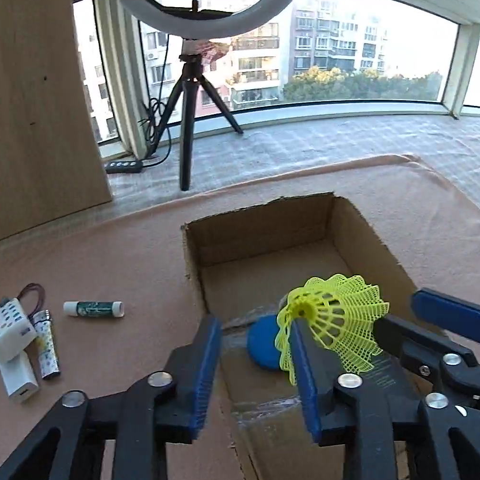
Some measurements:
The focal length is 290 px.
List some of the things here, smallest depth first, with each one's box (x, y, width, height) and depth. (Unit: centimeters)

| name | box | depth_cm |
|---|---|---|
| blue round object | [247, 315, 34, 55] | 24.2 |
| patterned cylindrical tube | [31, 310, 29, 69] | 25.1 |
| green glue stick | [63, 302, 62, 16] | 25.9 |
| black tripod | [147, 54, 96, 137] | 36.5 |
| black power strip | [104, 160, 40, 14] | 44.8 |

